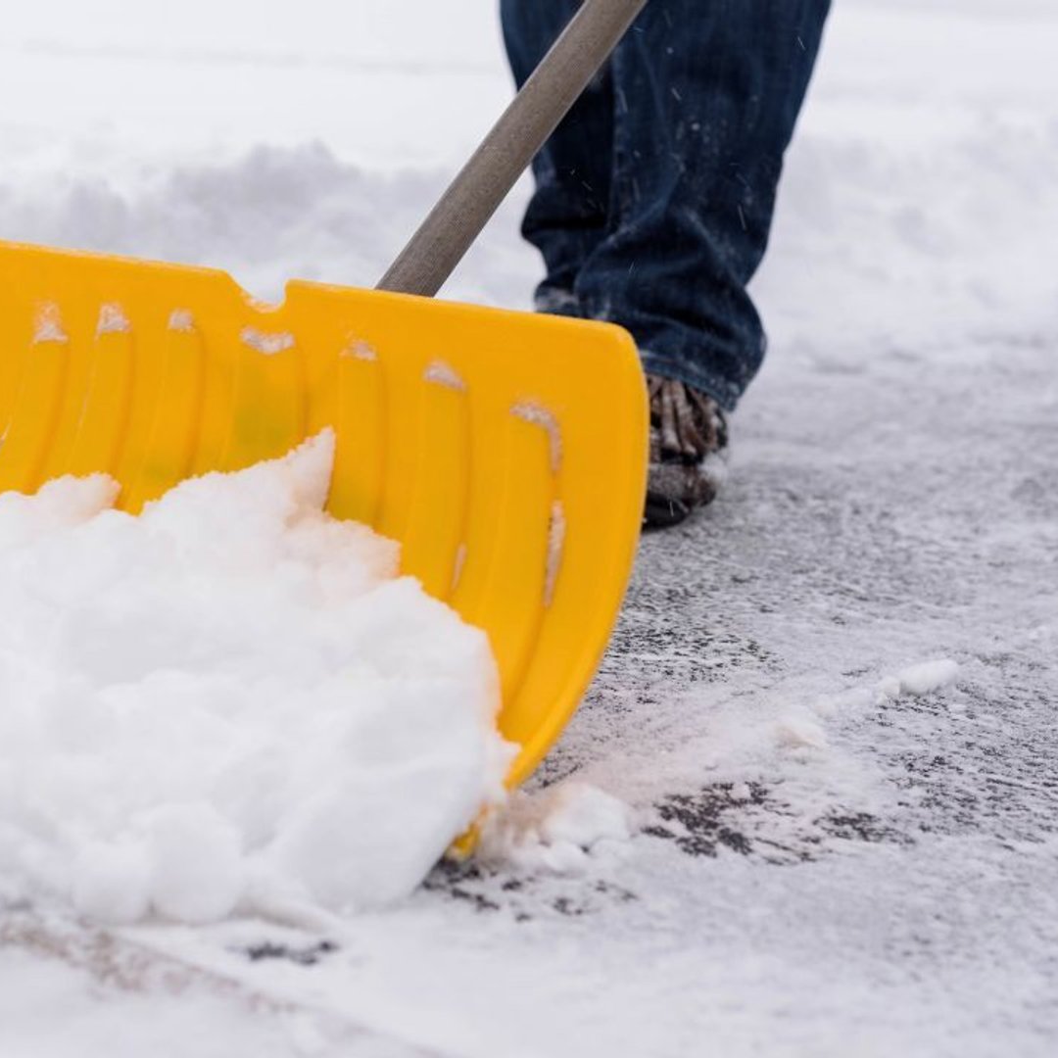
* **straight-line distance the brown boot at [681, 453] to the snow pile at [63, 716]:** 0.92 meters.
